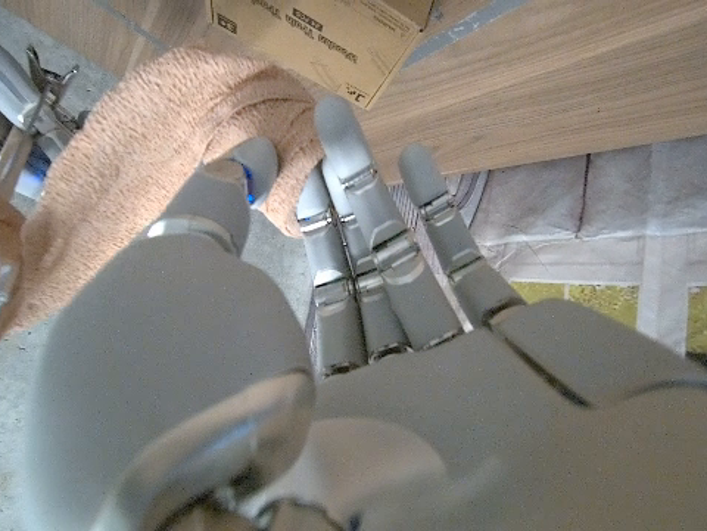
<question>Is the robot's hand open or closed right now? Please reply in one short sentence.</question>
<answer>The hand is mostly open, with its fingers fairly straight.</answer>
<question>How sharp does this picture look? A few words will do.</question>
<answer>Somewhat soft and grainy.</answer>
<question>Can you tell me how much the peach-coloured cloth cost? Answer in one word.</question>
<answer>Unknown</answer>
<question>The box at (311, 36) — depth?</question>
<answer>The distance between the lens and the box at (311, 36) is 347 millimeters.</answer>
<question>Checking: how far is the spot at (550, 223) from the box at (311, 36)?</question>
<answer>A string stretched from the spot at (550, 223) to the box at (311, 36) would measure 414 millimeters.</answer>
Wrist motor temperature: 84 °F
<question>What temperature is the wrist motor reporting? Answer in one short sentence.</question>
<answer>The wrist motor is reporting 84 °F.</answer>
